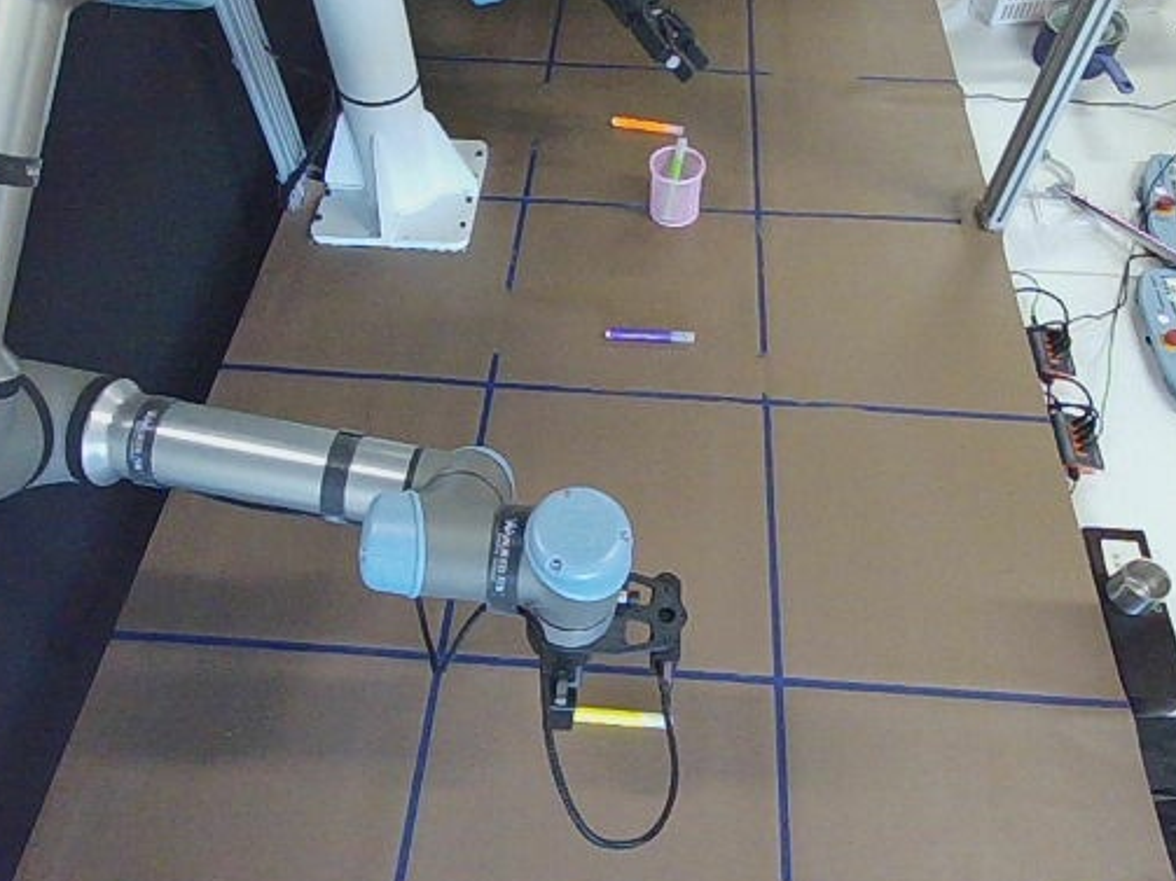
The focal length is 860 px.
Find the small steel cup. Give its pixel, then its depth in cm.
(1135, 590), 107.6 cm
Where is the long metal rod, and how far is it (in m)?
(1095, 211), 1.587 m
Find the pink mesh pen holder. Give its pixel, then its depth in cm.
(674, 188), 140.8 cm
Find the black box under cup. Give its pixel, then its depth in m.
(1149, 650), 1.065 m
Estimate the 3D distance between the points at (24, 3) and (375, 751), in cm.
76.6
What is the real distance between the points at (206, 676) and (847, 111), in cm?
141.4
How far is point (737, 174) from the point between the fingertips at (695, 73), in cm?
28.2
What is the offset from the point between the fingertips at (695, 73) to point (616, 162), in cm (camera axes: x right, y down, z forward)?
-11.3, 5.0, 27.3
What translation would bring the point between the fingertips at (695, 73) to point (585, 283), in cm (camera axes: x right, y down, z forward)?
-16.3, 29.3, 10.0
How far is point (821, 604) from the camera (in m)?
1.06
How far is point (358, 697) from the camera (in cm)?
99.7
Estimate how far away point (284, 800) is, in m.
0.93
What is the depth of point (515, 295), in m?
1.35
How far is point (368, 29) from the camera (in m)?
1.18
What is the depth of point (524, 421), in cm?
122.1
